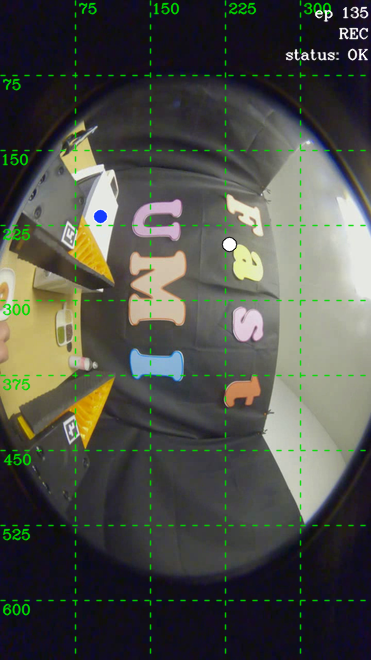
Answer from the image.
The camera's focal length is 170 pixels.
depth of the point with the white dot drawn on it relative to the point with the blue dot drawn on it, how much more 37.5 cm
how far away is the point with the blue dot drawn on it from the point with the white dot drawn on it 74.5 cm
